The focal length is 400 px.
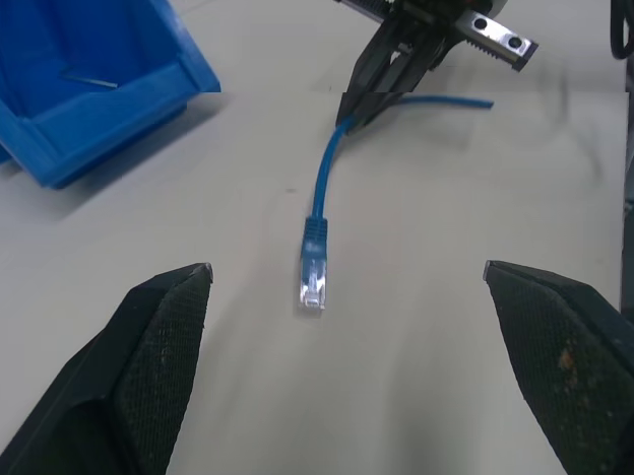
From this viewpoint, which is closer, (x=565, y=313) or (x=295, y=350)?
(x=565, y=313)

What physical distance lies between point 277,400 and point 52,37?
0.943 ft

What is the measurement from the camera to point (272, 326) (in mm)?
165

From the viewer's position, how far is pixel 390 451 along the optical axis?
0.443ft

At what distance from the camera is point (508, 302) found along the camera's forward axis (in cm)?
9.0

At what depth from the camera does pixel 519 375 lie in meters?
0.086

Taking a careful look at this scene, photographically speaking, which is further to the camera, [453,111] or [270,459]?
[453,111]

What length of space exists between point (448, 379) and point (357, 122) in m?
0.148

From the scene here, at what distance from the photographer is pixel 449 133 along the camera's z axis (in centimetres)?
25.8

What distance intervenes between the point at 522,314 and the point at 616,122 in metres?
0.277

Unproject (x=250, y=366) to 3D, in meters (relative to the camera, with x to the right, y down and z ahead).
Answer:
(-0.025, 0.050, 0.153)

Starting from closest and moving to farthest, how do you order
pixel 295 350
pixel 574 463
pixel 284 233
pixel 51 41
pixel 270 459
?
pixel 574 463, pixel 270 459, pixel 295 350, pixel 284 233, pixel 51 41

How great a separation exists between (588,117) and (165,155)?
289 mm

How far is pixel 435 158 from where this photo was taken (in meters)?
0.240

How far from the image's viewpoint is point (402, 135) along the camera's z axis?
0.253 meters

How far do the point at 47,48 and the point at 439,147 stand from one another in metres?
0.272

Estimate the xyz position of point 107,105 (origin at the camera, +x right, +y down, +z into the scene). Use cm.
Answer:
(-10.4, -6.6, 19.6)

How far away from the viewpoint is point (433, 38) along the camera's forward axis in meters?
0.219

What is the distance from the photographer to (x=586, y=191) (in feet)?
0.756

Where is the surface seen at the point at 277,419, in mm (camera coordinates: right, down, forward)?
(-14, 64, 139)

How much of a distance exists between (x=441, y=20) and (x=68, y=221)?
218 millimetres

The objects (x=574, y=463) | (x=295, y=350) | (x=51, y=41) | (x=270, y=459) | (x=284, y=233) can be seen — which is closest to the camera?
(x=574, y=463)

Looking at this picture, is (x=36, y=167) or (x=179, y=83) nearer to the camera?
(x=36, y=167)
